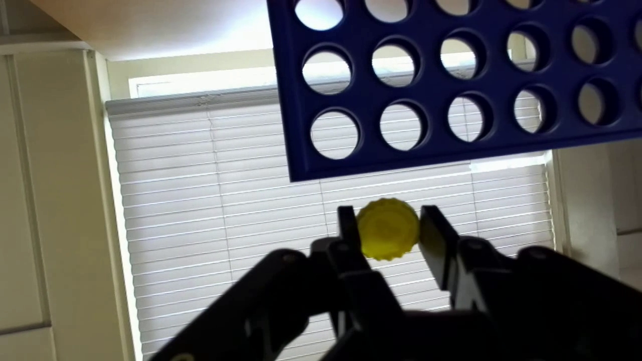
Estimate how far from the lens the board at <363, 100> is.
Looks like 18.2 centimetres.
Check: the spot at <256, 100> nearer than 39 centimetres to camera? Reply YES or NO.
NO.
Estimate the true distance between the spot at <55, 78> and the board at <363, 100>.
Just about 67.7 centimetres.
